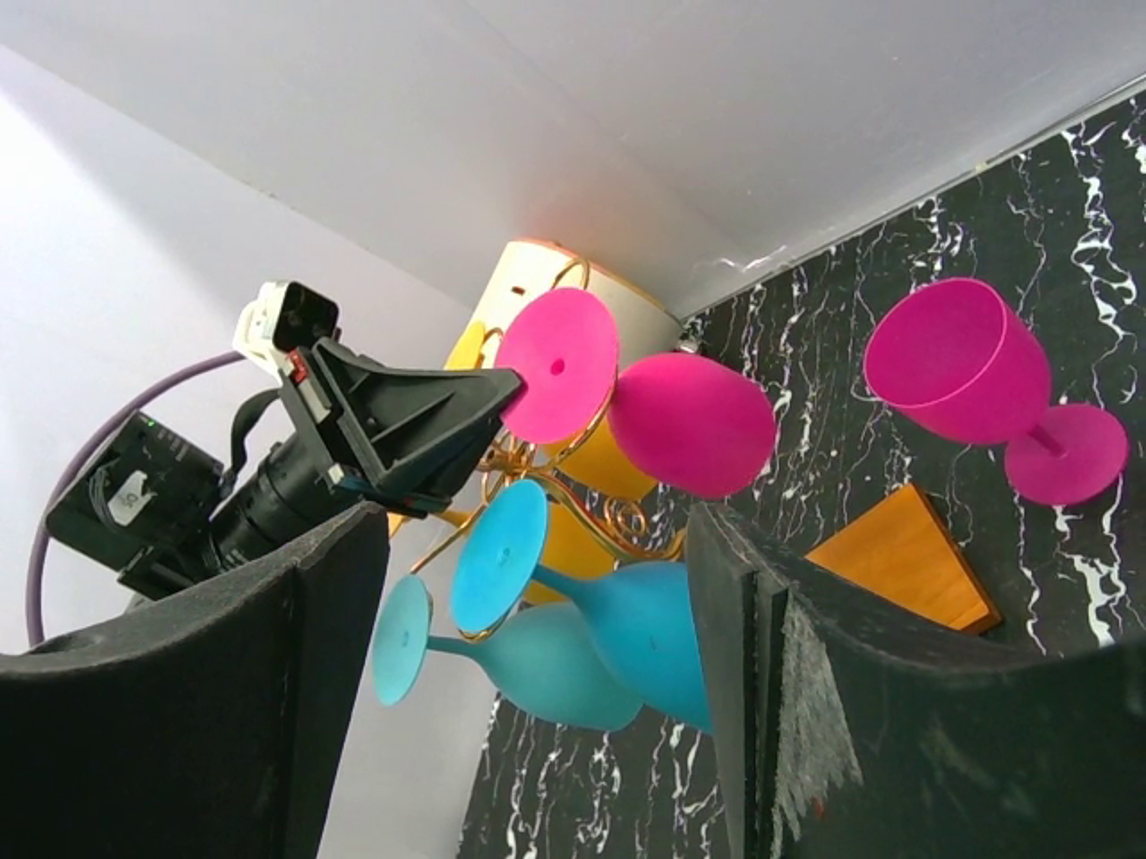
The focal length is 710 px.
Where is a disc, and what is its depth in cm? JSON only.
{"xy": [563, 344], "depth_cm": 32.8}
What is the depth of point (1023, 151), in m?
0.605
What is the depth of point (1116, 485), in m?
0.439
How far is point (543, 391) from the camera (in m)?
0.330
